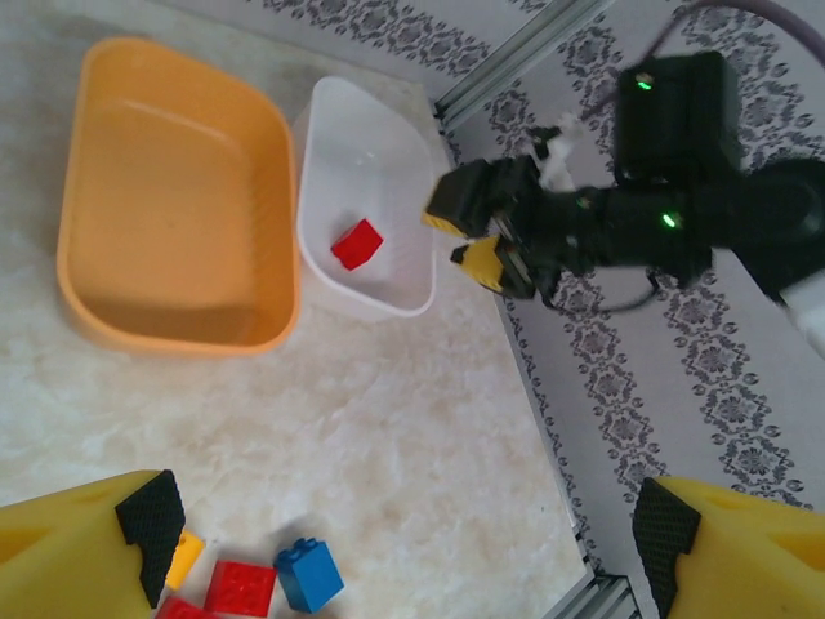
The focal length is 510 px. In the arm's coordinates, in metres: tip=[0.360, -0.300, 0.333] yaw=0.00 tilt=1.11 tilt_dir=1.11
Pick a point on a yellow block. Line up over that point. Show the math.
Yellow block: at (190, 547)
Going straight down, the gripper lands at: (54, 547)
Offset right in the image ≈ 0.074 m
Offset up in the image ≈ 0.003 m
Image right, in the arm's axes = (cos(yaw), sin(yaw)) = (cos(0.00), sin(0.00)) = (1.000, 0.000)
Image up, in the arm's axes = (-sin(yaw), cos(yaw)) = (0.000, 1.000)
Move = offset right × image right + offset up × image up = 0.074 × (1.000, 0.000) + 0.003 × (0.000, 1.000) = (0.074, 0.003) m
Goal = tip + move = (0.360, -0.300) + (0.074, 0.003) = (0.434, -0.297) m
Length of the move = √(0.074² + 0.003²) = 0.074 m
Lined up to begin with (within 0.02 m)? 0.074 ≥ 0.02, so no
